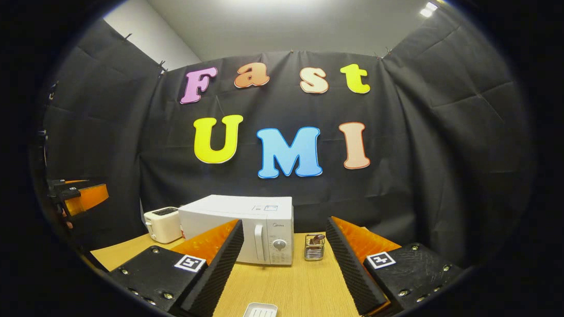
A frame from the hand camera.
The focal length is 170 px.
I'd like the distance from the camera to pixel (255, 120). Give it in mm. 917 millimeters, roughly.
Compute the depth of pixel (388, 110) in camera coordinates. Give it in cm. Its depth is about 85.5 centimeters.
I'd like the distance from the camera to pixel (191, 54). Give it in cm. It's about 186.5 centimeters away.
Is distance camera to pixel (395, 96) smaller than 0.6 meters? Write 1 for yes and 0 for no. 0
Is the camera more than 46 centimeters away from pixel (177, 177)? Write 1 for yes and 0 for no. 1
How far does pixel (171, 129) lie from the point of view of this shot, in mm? 907 millimeters.
